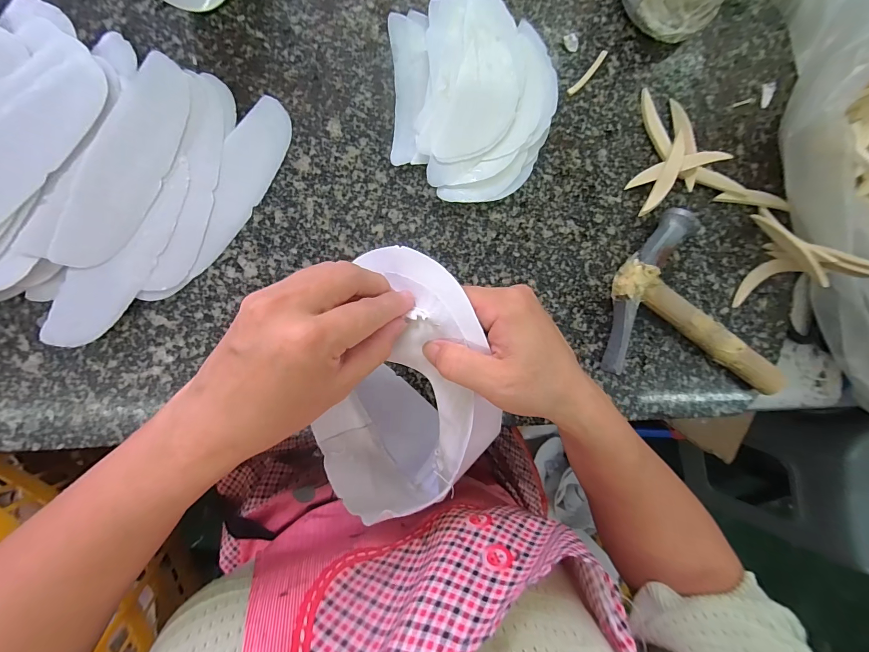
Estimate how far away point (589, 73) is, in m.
0.30
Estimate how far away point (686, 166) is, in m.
0.31
